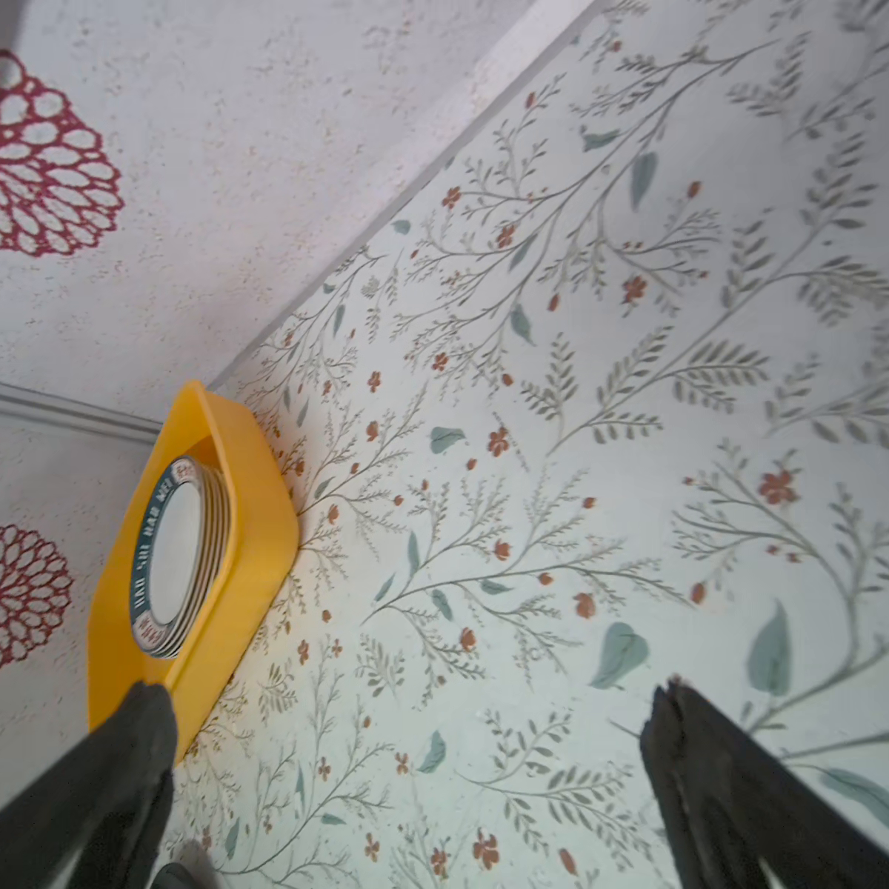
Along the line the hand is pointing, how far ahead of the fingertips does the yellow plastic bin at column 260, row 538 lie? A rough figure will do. 25 centimeters.
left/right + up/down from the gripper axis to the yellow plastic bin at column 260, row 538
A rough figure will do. Left: 12 centimeters, down: 16 centimeters.
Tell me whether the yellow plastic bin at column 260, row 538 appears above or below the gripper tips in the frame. Above.
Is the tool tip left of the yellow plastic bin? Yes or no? No.
